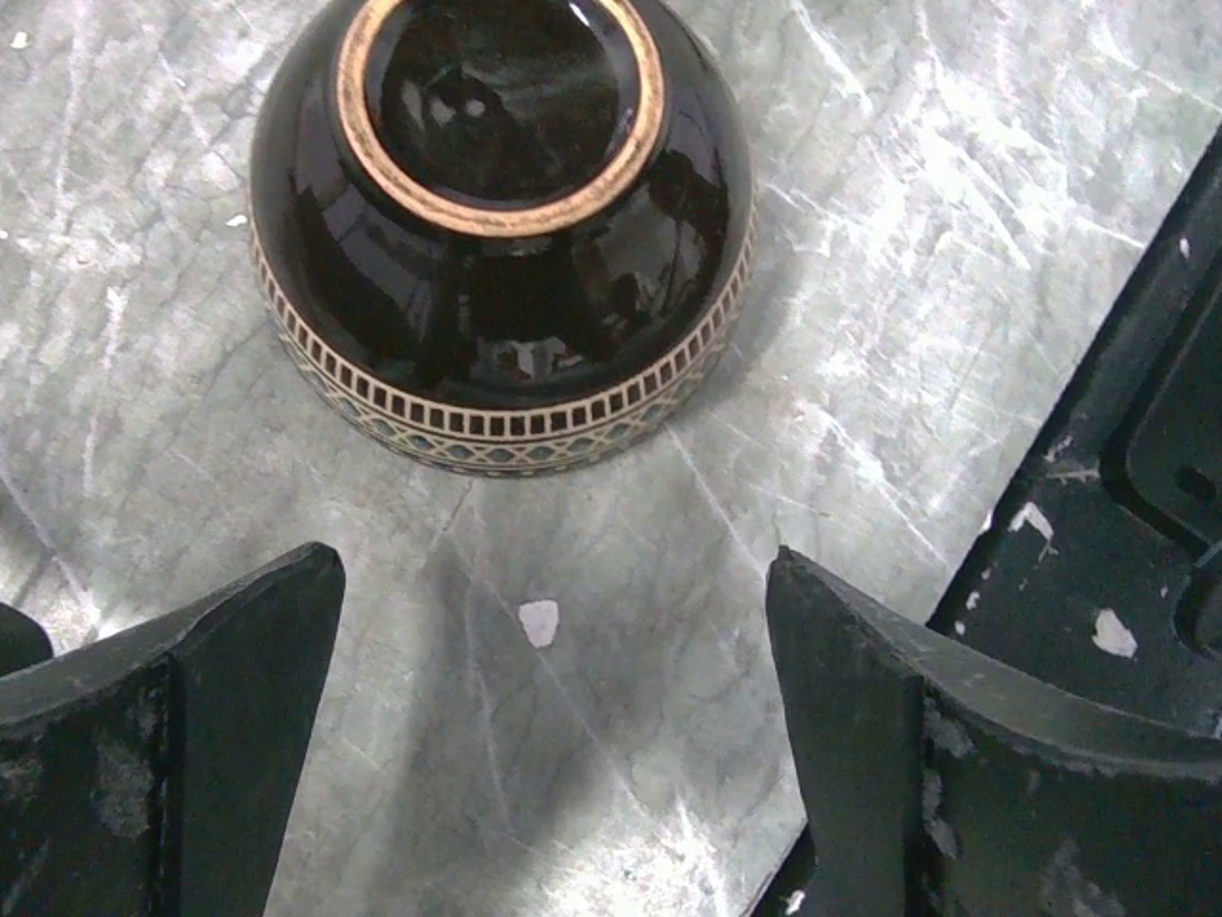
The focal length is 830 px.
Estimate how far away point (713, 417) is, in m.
0.19
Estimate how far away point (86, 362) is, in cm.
18.2
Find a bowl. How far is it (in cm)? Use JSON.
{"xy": [505, 180], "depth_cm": 13.5}
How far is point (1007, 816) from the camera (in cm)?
6.5
